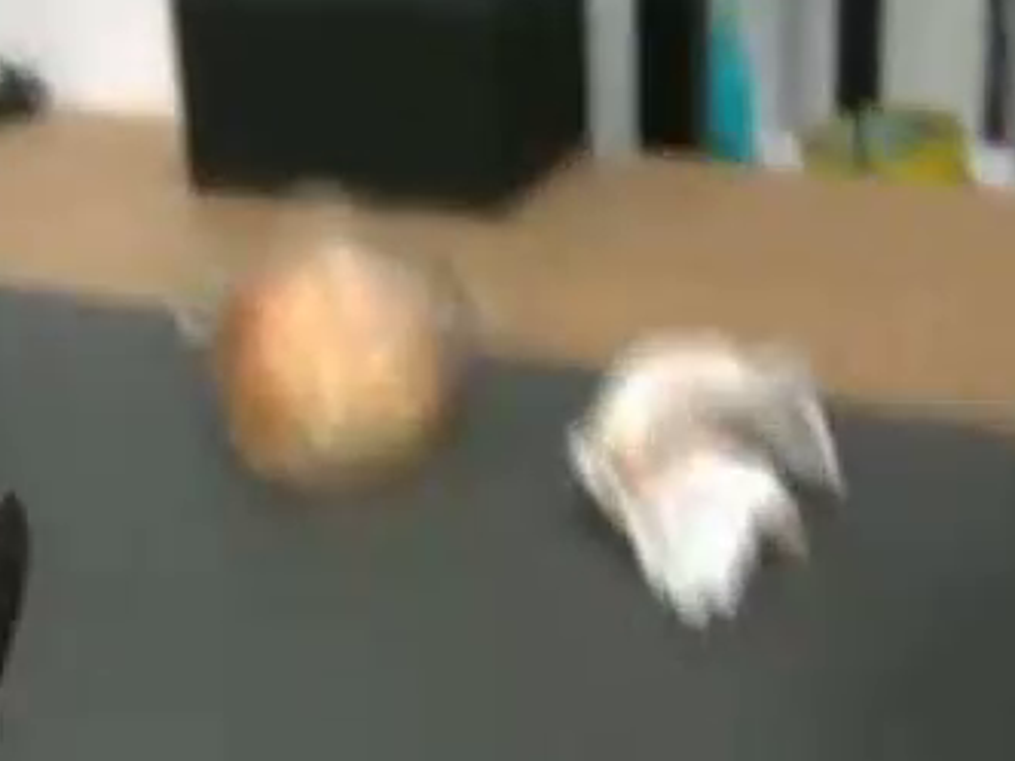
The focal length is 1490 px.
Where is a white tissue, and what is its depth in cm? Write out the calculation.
Position in the image: (695, 444)
Opposite edges: (617, 524), (815, 390)
Span in the image = √((815 − 617)² + (524 − 390)²) = 239 px
Actual span ≈ 7.6 cm
Depth = focal length × actual span / span in the image = 1490 × 7.6 / 239 = 47.4 cm
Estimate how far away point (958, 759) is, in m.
0.398
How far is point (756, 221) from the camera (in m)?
0.744
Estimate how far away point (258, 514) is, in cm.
52.5
